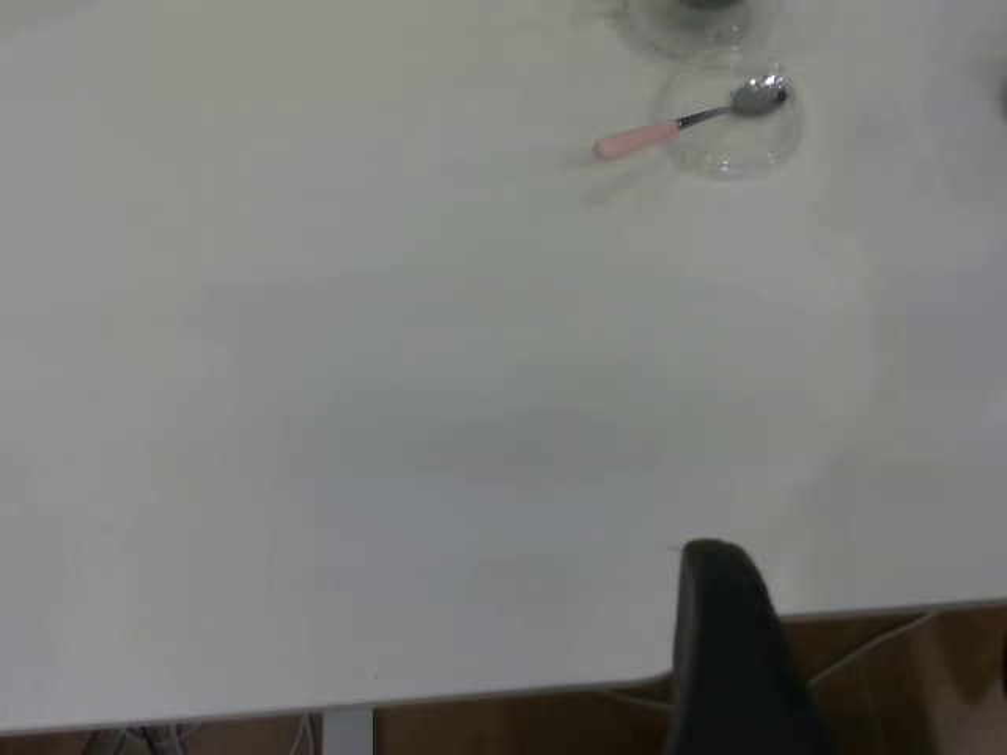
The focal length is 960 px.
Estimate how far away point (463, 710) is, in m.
1.212
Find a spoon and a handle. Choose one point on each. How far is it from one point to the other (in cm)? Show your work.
Spoon: pixel (763, 93), depth ≈ 58.7 cm
Handle: pixel (609, 148), depth ≈ 57.1 cm
Offset across the image ≈ 10.1 cm
Depth offset = 58.7 - 57.1 = 1.6 cm
Straight-line distance = sqrt(offset across the image^2 + depth offset^2) = sqrt(10.1^2 + 1.6^2) = 10.2 cm
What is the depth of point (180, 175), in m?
0.567
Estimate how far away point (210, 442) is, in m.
0.492
